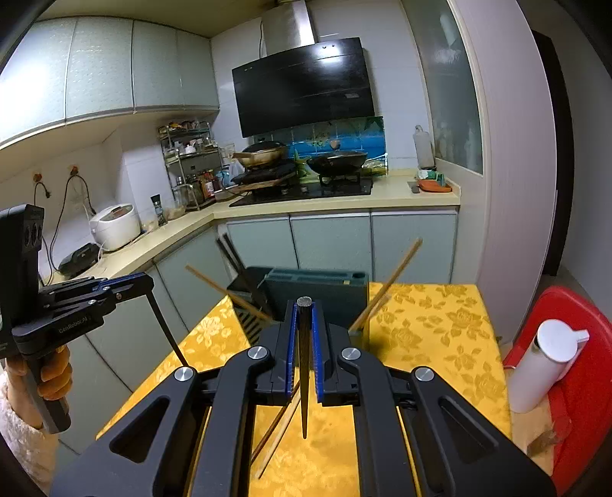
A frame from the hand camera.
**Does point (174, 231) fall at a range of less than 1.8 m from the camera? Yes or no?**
Yes

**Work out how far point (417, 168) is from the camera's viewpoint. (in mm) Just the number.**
1284

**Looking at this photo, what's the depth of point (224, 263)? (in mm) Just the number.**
1311

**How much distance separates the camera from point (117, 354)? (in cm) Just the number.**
61.5

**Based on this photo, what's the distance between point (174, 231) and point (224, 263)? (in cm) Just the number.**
38.2

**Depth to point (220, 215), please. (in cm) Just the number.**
117.8

